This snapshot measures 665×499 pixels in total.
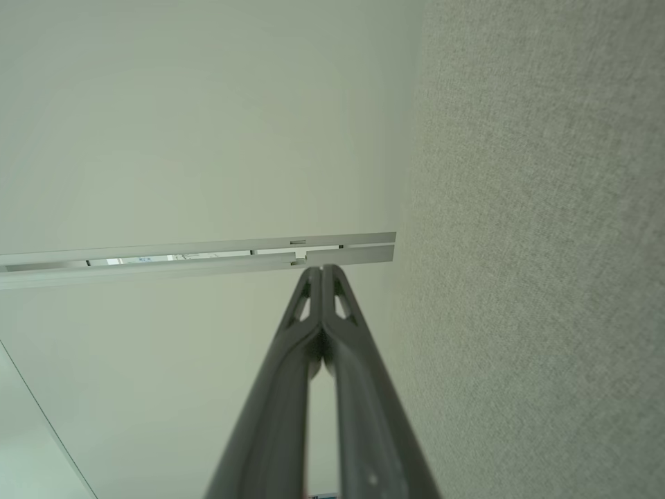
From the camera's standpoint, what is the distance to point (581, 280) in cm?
15.5

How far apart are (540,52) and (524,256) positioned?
104mm

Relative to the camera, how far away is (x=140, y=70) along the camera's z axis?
1.828 feet

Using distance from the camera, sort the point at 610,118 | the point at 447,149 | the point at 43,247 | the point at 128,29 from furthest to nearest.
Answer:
the point at 43,247 → the point at 128,29 → the point at 447,149 → the point at 610,118

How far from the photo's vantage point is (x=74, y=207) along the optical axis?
65.2 centimetres

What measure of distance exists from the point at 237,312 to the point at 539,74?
29.32 inches

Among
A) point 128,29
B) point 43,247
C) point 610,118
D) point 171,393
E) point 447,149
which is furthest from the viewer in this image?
point 171,393

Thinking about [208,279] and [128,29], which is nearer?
[128,29]

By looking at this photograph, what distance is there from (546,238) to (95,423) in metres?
1.170

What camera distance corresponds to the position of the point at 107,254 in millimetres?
700

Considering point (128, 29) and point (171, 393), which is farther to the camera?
point (171, 393)

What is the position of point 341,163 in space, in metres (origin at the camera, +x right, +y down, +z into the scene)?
(0.016, -0.171, 0.684)

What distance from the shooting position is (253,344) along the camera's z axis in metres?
0.851

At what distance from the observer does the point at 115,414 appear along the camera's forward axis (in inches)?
35.50

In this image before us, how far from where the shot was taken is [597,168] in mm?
146

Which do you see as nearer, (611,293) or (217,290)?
(611,293)

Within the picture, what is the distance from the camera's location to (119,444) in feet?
3.159

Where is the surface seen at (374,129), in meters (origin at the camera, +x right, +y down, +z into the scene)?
(0.078, -0.227, 0.658)

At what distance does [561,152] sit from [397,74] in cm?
51.8

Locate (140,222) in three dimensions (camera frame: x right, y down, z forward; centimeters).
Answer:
(-39.8, -5.5, 68.7)

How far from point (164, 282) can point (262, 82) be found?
46.4 cm

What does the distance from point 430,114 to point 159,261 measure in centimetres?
63.3

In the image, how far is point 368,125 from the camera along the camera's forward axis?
651 mm
